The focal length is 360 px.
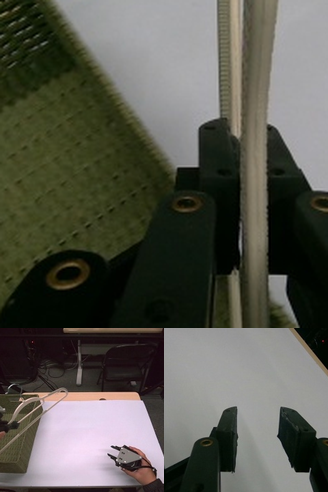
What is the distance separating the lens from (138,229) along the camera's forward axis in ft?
1.033

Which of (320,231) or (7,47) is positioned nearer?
(320,231)

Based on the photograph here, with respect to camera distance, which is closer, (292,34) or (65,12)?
(292,34)

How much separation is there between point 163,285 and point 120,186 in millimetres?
278

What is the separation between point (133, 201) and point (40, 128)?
12.0 cm

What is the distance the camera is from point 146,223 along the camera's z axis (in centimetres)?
31.6

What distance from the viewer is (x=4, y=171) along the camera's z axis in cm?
35.1

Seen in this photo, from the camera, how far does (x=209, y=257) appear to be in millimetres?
62

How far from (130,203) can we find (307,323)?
25.9cm

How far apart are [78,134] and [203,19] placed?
18.5cm

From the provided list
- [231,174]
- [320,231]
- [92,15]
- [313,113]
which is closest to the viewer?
[320,231]

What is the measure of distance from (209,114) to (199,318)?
12.27 inches

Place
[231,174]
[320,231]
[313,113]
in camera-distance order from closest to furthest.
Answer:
[320,231]
[231,174]
[313,113]

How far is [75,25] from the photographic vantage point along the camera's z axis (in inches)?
16.00

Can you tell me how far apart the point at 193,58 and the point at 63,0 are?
169 mm

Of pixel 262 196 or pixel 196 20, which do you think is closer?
pixel 262 196

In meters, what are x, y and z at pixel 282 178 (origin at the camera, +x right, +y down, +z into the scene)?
(0.028, 0.003, 0.083)

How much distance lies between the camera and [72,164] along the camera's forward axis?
345 millimetres

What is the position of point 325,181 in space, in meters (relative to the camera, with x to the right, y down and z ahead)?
(0.148, 0.016, 0.314)

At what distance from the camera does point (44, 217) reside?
331 millimetres

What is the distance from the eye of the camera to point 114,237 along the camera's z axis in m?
0.315

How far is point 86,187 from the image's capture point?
33.5 cm

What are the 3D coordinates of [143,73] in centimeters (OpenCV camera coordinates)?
(-2.0, -9.4, 37.6)
